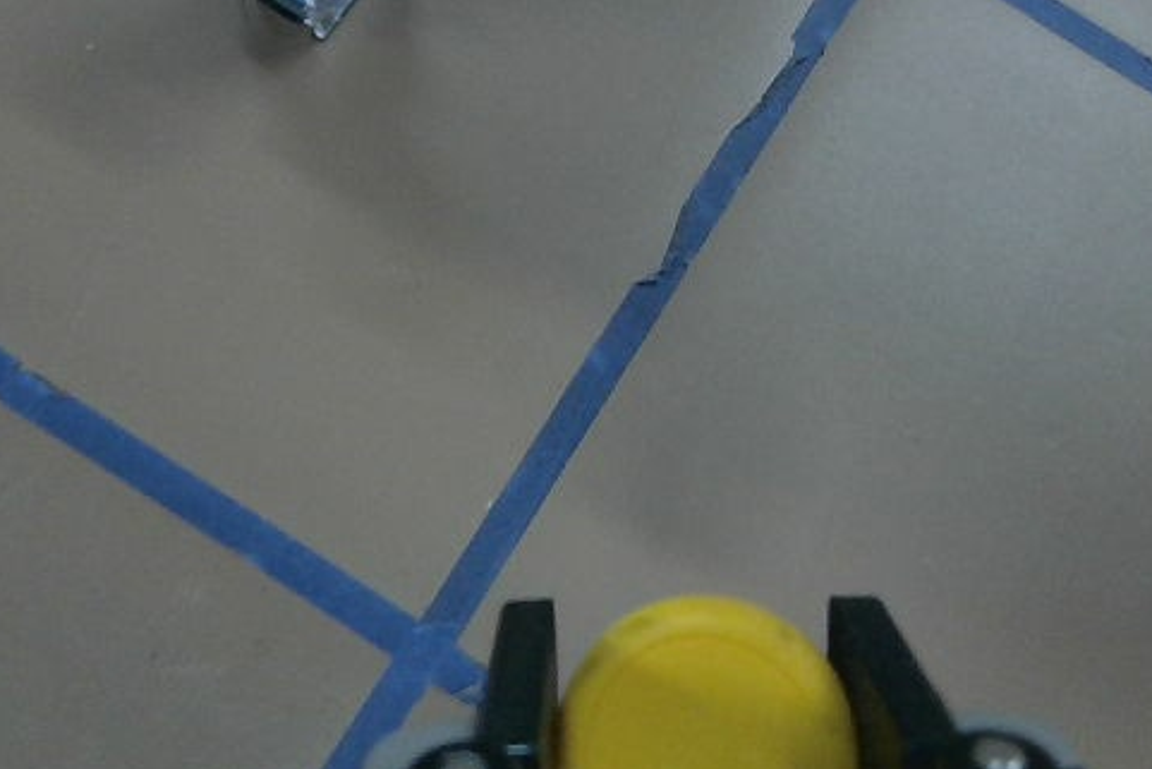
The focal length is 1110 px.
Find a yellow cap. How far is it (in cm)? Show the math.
Location: (707, 727)
Endpoints: (561, 718), (849, 718)
Apparent span = 849 - 561 = 288 px
Real span: about 3.5 cm
Distance from the camera = focal length * real span / apparent span = 1110 * 3.5 / 288 = 13.5 cm
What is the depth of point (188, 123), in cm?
28.6
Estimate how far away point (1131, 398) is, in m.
0.309
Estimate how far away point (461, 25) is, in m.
0.304
